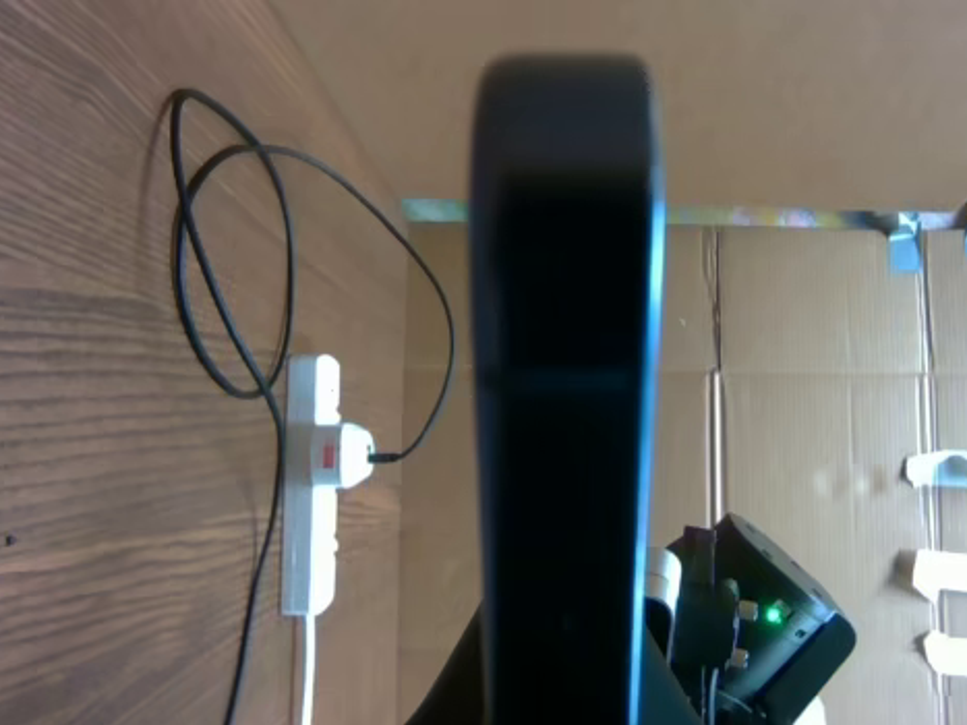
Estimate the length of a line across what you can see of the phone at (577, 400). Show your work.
True size ~ 1.4 cm
Opposite edges: (477, 400), (653, 400)
Size in pixels = 653 - 477 = 176 px
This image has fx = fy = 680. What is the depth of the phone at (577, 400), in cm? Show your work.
Depth = focal length * true size / size in pixels = 680 * 1.4 / 176 = 5.4 cm
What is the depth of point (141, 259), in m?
0.347
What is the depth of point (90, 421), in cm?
30.8
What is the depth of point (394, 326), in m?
0.894
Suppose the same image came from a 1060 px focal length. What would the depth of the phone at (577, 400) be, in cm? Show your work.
Depth = focal length * true size / size in pixels = 1060 * 1.4 / 176 = 8.4 cm
